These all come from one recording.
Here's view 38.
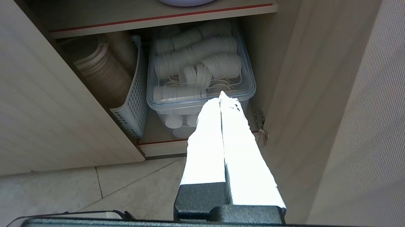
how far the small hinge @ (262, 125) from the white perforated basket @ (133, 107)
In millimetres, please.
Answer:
416 millimeters
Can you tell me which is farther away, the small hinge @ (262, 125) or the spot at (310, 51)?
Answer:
the small hinge @ (262, 125)
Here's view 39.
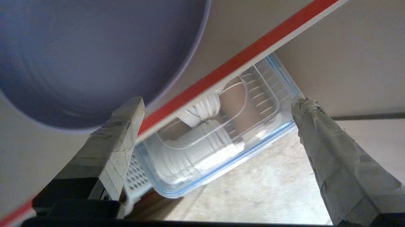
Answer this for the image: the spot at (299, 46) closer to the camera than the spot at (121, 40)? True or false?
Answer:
false
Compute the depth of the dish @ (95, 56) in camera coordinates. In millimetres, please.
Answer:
186 millimeters
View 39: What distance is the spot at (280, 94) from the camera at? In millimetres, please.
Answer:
335 millimeters
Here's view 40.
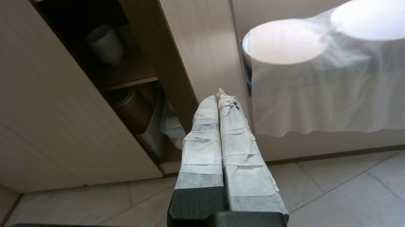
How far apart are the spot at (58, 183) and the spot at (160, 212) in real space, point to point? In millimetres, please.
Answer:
562 millimeters
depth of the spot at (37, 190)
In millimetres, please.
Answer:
1145 millimeters
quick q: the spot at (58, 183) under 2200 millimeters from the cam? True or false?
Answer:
true
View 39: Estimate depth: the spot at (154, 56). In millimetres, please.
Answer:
171 millimeters
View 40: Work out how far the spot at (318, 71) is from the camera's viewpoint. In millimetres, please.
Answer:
621 millimeters
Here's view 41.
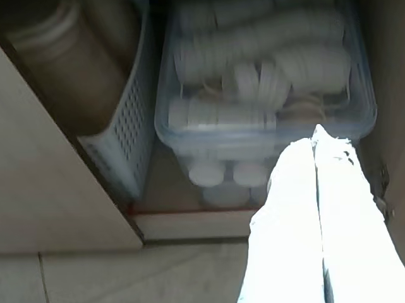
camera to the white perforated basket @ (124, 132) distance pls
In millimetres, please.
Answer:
675 millimeters
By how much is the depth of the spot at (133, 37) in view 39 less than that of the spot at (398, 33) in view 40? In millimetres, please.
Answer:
397 millimeters
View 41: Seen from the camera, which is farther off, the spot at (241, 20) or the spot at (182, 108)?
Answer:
the spot at (241, 20)
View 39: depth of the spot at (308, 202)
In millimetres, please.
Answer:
587 millimeters
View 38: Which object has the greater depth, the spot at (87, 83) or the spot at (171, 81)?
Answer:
the spot at (171, 81)
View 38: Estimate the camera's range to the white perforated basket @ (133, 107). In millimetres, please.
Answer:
662 millimeters
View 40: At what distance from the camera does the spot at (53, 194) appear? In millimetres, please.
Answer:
1179 millimeters
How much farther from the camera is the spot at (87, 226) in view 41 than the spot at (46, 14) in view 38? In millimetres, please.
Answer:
228 millimeters
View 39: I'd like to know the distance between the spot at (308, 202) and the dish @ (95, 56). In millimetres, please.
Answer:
648 millimeters
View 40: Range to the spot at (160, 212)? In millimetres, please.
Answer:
947 millimeters
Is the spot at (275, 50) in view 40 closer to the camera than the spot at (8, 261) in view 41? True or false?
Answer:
true
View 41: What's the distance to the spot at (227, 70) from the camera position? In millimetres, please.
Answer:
648 millimeters
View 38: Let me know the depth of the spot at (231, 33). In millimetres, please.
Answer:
730 millimeters
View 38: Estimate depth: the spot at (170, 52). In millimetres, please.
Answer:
692 millimeters
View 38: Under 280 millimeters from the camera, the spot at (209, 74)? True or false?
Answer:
false
